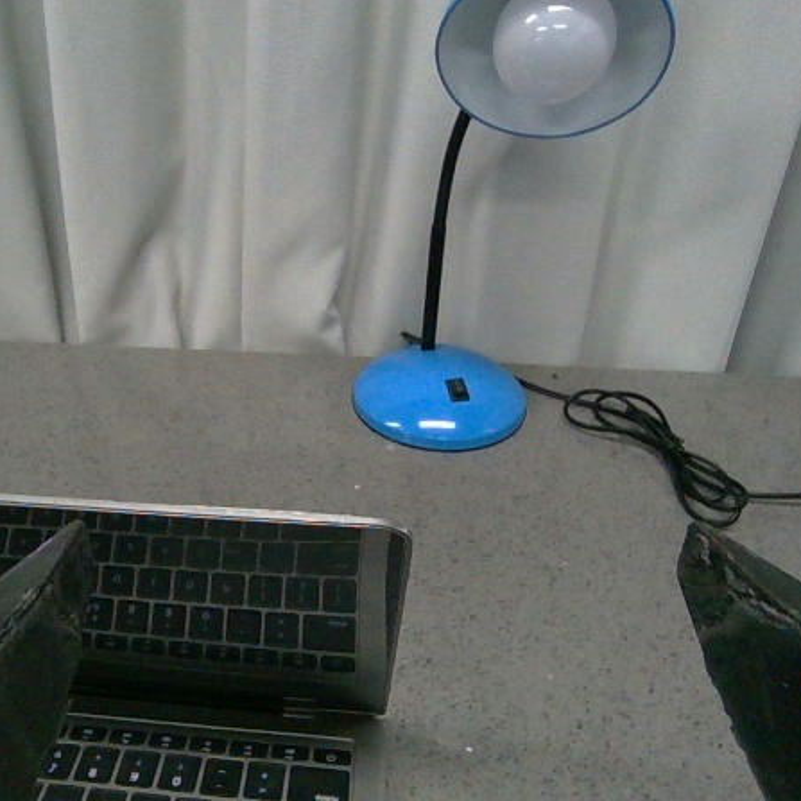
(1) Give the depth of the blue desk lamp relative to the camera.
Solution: 349 mm.
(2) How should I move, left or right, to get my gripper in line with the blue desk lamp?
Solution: Right.
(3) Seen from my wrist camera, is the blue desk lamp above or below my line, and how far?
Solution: Up by 41 mm.
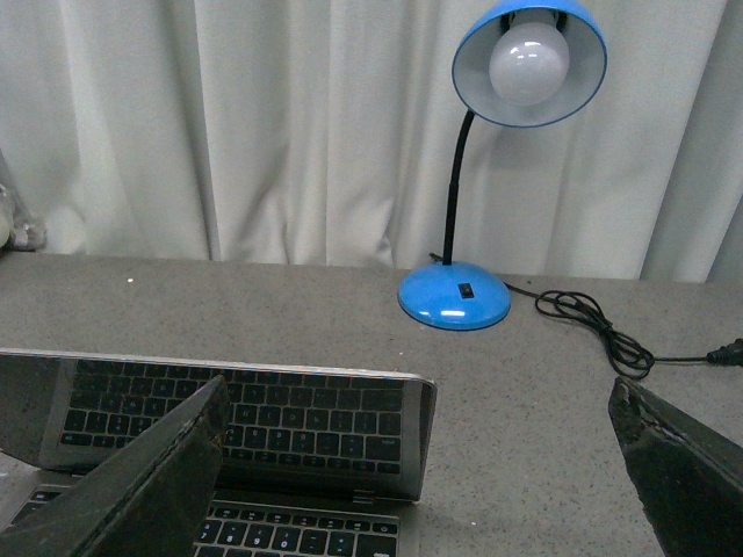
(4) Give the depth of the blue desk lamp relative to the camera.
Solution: 349 mm.
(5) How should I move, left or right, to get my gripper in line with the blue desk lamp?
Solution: Right.
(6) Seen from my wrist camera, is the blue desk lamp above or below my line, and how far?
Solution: Up by 41 mm.
